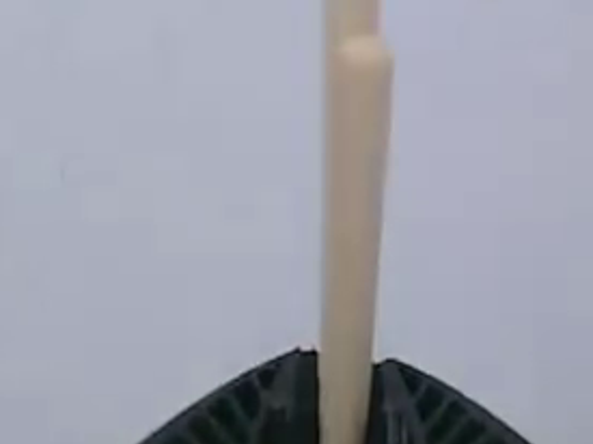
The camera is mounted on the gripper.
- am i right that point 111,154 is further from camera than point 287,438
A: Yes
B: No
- A
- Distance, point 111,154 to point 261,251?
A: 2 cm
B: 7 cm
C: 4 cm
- B
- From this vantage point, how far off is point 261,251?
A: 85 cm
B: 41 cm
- B
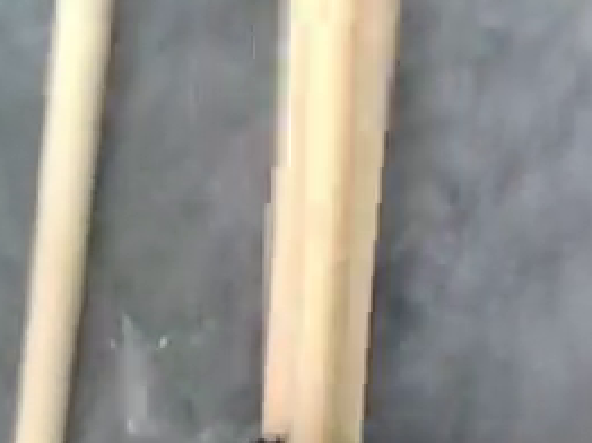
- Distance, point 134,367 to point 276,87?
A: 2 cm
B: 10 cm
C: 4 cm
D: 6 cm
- C
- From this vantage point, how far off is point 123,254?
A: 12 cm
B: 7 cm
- A
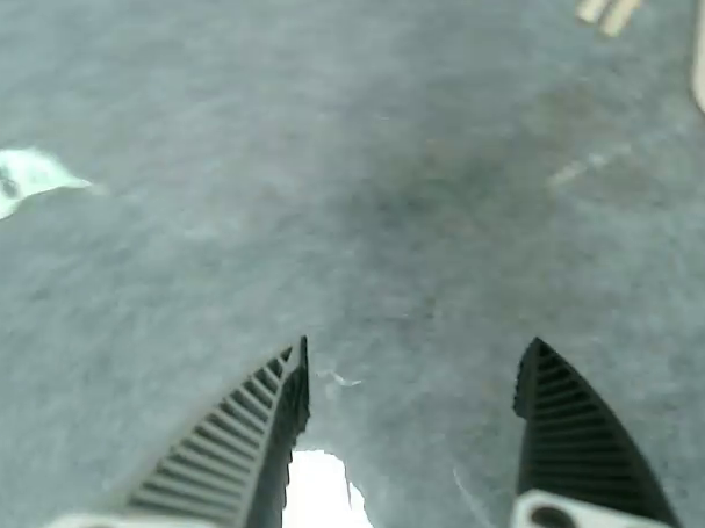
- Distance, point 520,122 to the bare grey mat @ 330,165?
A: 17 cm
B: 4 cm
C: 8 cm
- C
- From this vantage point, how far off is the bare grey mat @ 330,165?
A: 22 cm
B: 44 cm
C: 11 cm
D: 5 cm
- A
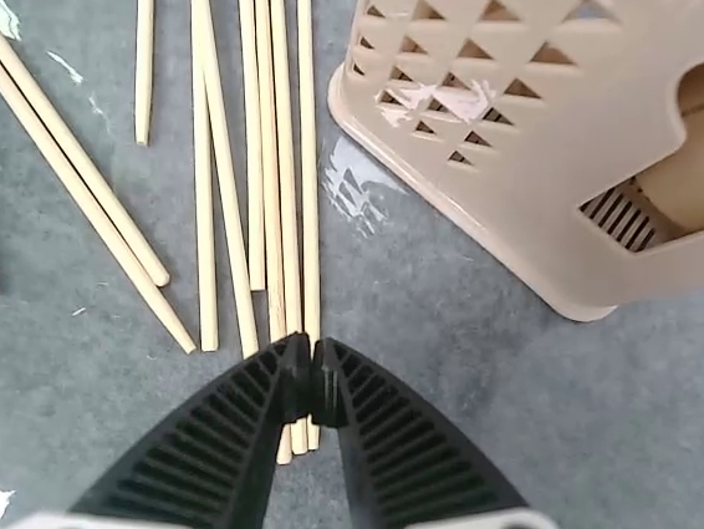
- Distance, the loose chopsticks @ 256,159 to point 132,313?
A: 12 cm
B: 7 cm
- B
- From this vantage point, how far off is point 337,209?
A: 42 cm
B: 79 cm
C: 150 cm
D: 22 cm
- D
